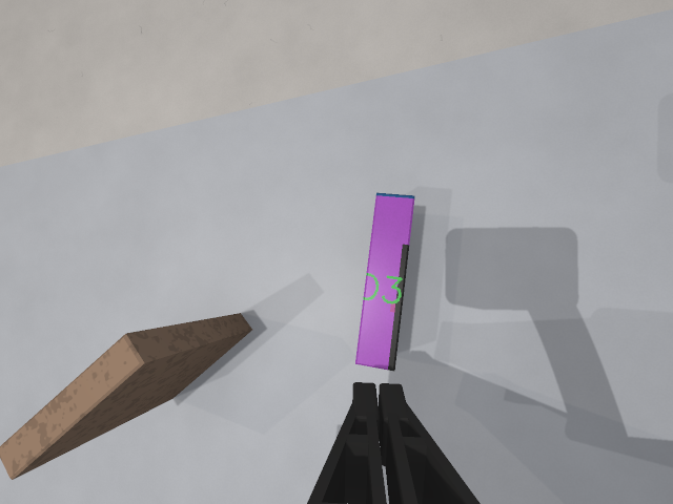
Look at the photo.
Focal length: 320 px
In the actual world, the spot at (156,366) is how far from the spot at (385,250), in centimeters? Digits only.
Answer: 10
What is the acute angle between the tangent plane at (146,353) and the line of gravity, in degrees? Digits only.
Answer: 0
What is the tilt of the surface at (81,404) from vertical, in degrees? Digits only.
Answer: 90
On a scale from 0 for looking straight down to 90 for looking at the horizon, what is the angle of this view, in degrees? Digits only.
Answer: 12
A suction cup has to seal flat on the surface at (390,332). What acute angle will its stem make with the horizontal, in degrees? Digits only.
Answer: 90
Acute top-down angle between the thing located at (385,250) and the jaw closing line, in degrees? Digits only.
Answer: 84
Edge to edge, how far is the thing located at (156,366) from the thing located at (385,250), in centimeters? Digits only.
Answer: 6
